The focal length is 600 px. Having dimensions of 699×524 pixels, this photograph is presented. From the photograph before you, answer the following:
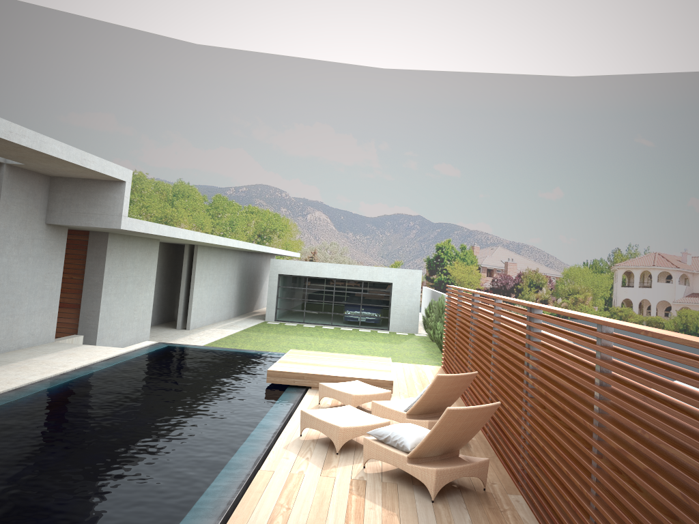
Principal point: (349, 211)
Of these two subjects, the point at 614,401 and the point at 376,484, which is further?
the point at 376,484

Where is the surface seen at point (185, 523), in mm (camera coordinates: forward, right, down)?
(4417, -1202, 2287)

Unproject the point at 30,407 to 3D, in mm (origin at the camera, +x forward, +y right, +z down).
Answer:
(7227, -3823, 2353)

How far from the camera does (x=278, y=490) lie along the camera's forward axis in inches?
204

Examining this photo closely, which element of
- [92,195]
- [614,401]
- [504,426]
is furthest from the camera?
[92,195]

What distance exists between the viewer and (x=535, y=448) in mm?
5164

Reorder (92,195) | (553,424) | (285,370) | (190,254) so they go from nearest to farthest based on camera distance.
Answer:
(553,424) → (285,370) → (92,195) → (190,254)

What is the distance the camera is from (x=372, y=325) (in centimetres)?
2676

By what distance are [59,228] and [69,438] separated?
6.94 metres

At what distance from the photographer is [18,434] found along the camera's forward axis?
6.18m

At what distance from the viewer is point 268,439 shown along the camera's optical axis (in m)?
6.69

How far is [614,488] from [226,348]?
1060 centimetres

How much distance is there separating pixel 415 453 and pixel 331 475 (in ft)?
2.80

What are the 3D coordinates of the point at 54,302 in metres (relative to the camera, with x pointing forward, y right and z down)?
(12.16, -5.94, 1.84)

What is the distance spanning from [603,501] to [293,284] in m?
23.8

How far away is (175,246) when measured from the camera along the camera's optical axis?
2324 centimetres

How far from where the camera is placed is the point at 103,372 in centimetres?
964

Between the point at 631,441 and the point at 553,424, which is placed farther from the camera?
the point at 553,424

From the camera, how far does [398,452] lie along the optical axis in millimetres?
5600

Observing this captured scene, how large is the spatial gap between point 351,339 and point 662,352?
19723mm

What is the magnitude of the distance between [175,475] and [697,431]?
14.0ft

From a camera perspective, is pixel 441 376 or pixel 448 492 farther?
pixel 441 376

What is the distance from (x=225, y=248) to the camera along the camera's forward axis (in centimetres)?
2351
